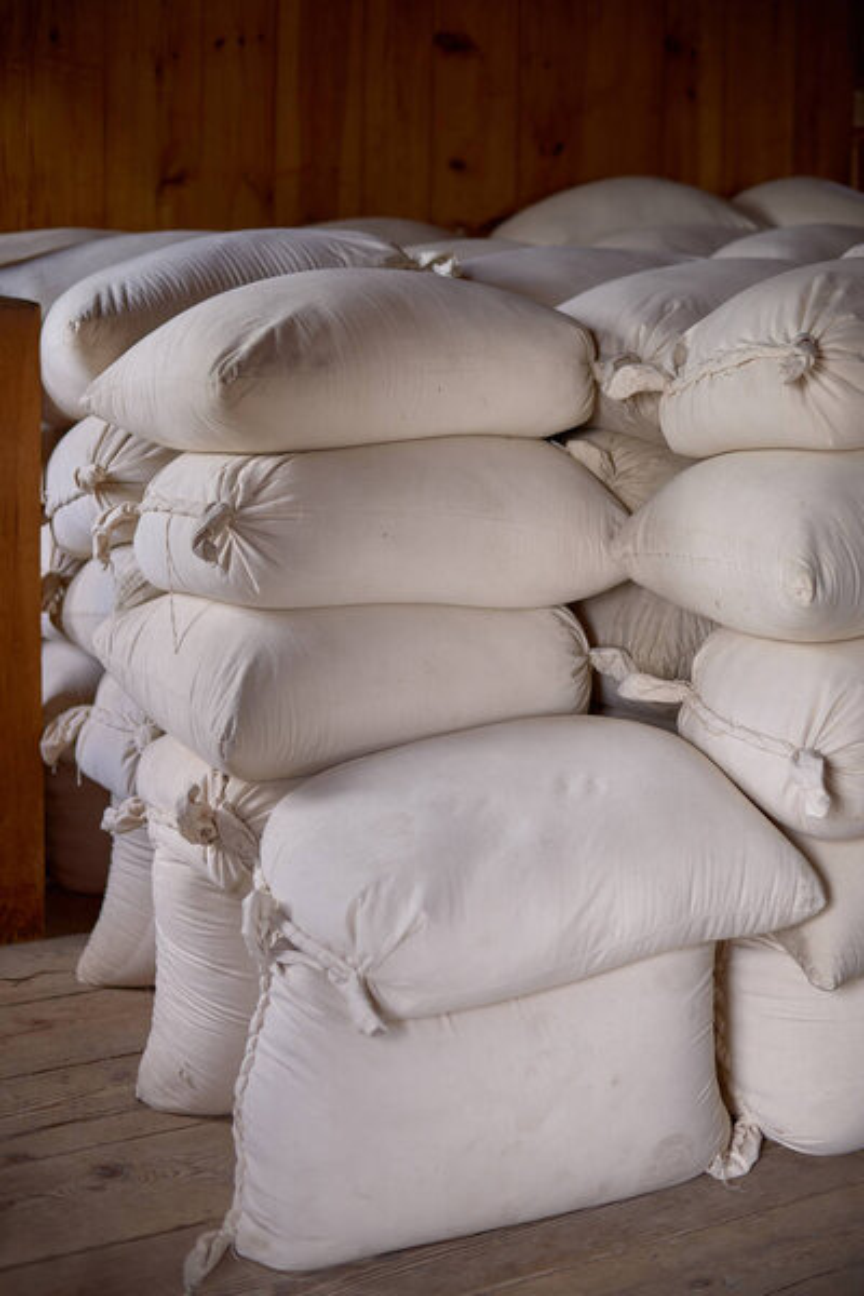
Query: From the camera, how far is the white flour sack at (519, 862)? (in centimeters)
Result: 301.0cm
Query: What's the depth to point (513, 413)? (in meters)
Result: 3.380m
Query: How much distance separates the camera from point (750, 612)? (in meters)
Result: 3.124m
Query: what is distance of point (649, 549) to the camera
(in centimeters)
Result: 332.6cm
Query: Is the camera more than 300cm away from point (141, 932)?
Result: yes
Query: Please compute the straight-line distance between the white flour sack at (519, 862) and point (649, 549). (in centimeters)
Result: 53.4cm
